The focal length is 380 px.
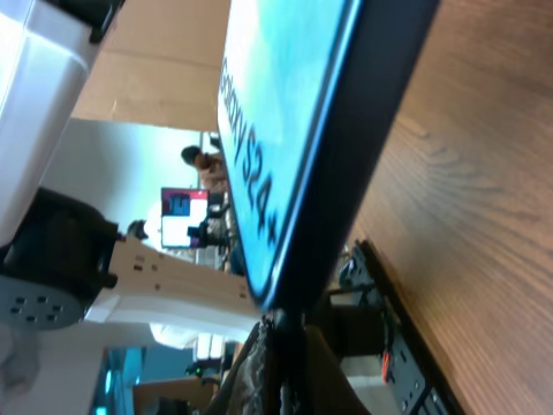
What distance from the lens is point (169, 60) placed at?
2.798ft

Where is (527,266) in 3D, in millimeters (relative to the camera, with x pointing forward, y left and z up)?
(292, -205, -48)

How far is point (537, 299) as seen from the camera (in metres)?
0.281

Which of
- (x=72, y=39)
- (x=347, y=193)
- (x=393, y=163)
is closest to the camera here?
(x=347, y=193)

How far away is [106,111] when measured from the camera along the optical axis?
887 millimetres

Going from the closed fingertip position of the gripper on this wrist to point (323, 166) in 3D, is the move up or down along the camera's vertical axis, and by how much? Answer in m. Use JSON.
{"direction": "up", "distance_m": 0.038}

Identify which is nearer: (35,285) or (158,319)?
(35,285)

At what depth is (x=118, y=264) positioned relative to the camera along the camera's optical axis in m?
0.319

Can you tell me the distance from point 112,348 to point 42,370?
0.669 meters

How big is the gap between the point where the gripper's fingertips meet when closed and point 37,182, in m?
0.223

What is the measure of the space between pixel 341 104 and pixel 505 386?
0.370 m

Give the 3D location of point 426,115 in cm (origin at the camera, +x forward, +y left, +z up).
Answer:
(43.9, -18.2, 11.1)

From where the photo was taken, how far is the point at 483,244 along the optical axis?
0.339 meters

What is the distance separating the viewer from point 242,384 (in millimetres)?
63

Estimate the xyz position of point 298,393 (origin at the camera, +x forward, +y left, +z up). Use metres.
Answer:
(0.074, -0.005, -0.037)

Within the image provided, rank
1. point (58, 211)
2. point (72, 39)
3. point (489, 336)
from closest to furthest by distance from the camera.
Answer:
point (72, 39), point (58, 211), point (489, 336)

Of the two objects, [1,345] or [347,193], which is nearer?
[347,193]

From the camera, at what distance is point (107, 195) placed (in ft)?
12.454

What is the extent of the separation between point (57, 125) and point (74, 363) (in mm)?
4659

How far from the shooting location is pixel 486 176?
0.340 metres

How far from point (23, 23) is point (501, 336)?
0.392m

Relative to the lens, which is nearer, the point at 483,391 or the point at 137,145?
the point at 483,391

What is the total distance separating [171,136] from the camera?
3.846 m

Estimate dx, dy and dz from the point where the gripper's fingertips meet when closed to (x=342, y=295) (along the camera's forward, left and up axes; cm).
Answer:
(46.6, -9.6, -9.9)

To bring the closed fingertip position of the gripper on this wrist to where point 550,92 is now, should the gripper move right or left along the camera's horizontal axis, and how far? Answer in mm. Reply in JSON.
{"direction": "right", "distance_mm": 210}

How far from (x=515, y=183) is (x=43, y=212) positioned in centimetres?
38.2
